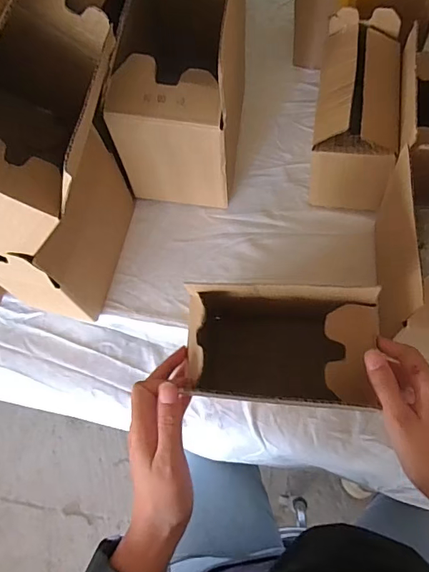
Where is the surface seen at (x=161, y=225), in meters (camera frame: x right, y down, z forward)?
(-0.072, -0.084, 0.609)

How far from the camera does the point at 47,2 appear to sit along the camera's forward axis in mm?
377

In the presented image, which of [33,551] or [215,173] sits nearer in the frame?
[215,173]

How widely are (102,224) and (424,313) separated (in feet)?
1.197

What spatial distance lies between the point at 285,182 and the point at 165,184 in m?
0.166

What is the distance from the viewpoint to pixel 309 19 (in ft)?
1.968

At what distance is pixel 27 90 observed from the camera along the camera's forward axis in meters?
0.471

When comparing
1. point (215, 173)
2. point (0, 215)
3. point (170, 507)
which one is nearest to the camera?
point (170, 507)

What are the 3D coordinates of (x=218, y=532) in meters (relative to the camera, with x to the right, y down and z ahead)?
(0.006, 0.315, 0.563)

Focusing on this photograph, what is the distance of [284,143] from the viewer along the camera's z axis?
626 mm

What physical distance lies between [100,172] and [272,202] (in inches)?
9.19

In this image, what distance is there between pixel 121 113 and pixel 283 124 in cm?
26.7

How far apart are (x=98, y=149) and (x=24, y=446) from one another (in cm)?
91.1

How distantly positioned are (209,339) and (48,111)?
1.030ft

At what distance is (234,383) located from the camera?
0.536 metres

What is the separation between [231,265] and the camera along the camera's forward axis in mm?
569

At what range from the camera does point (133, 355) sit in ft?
1.780

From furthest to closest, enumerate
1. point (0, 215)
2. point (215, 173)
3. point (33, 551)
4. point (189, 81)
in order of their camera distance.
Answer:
point (33, 551) > point (215, 173) > point (189, 81) > point (0, 215)

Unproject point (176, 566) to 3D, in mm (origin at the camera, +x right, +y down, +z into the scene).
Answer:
(-44, 334, 528)

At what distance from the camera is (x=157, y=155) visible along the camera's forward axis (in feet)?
1.712

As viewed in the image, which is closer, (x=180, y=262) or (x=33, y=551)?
(x=180, y=262)

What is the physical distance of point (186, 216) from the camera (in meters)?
0.609

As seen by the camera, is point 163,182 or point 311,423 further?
point 163,182
